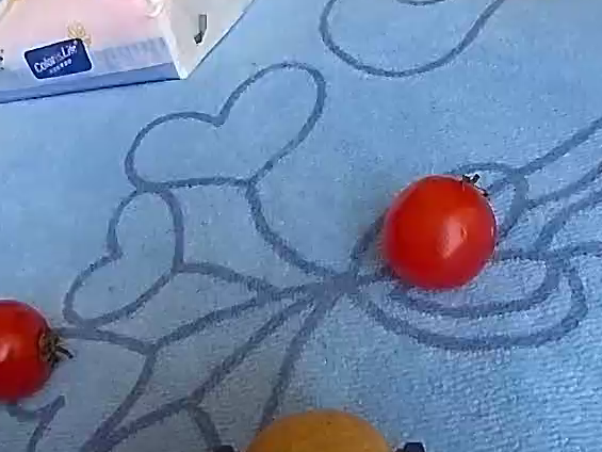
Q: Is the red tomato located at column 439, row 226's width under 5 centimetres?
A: Yes
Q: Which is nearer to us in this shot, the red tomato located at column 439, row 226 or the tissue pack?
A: The red tomato
